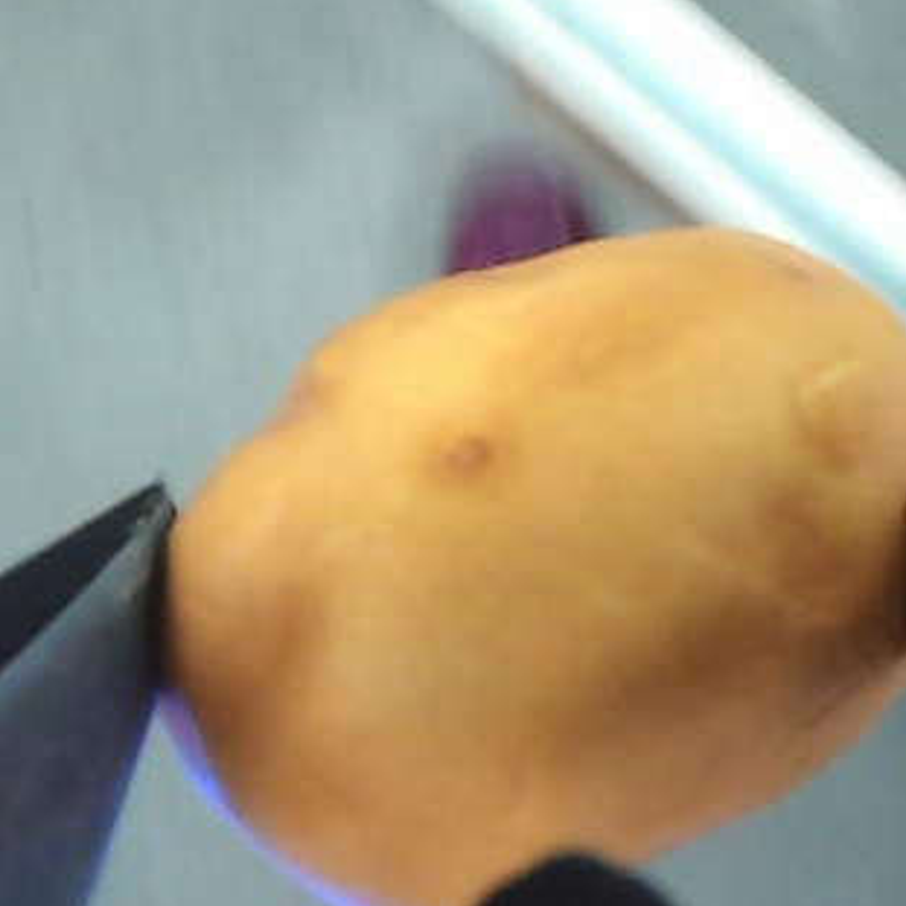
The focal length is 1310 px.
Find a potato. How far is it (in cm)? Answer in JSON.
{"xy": [549, 572], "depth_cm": 10.4}
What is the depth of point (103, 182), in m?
0.362
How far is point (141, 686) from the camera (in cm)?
11.5
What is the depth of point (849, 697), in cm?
11.9
